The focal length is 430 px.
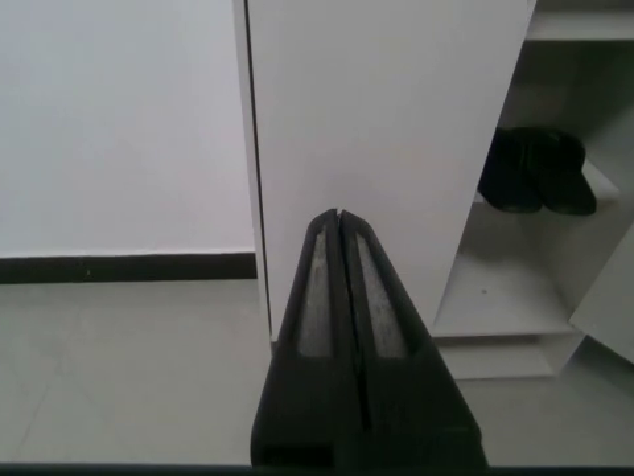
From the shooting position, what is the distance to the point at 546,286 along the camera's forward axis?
2.772 ft

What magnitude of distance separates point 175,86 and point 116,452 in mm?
646

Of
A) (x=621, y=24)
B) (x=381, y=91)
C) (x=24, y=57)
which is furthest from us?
(x=24, y=57)

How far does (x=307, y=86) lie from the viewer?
45.4cm

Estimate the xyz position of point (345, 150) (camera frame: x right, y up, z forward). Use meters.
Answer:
(0.032, 0.102, 0.506)

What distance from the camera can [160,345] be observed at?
890 millimetres

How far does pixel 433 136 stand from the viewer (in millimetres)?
507

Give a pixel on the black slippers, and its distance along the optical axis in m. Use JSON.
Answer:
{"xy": [535, 168], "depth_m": 0.690}

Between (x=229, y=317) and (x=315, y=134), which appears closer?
(x=315, y=134)

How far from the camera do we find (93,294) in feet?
3.20

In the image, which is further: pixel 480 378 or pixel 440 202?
pixel 480 378

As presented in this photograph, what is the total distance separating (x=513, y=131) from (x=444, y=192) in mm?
296

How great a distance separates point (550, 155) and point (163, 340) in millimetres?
806

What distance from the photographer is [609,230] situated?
0.70 meters

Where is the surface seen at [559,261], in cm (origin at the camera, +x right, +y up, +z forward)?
(46.3, -4.4, 83.9)

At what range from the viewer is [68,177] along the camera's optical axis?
33.15 inches

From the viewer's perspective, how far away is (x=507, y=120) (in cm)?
82.6

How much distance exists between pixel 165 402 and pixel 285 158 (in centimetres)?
56.4
